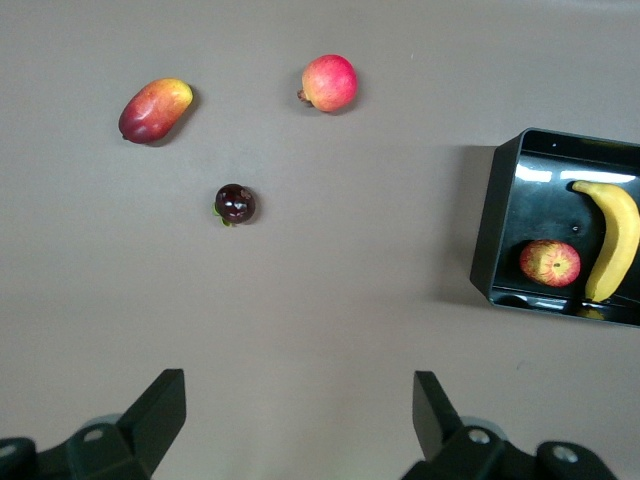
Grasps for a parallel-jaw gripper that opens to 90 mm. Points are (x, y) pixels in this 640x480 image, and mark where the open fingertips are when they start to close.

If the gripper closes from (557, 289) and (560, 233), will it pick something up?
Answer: Yes

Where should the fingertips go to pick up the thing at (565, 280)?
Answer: [[535, 288], [555, 234]]

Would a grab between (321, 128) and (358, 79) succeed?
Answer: No

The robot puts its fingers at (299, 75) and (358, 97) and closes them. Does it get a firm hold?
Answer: Yes

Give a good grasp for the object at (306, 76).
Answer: [[316, 55], [342, 113]]

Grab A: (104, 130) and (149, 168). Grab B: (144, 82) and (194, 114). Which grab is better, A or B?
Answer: B

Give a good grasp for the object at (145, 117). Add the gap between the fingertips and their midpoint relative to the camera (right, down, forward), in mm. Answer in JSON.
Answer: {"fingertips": [[137, 89], [180, 130]], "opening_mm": 89, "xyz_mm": [-248, -203, 583]}

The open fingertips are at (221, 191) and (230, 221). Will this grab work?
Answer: No

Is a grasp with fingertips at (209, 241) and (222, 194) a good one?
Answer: No

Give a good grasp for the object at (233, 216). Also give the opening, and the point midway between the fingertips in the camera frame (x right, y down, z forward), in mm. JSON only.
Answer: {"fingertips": [[234, 178], [239, 229]], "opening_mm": 79, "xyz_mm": [-133, -62, 599]}

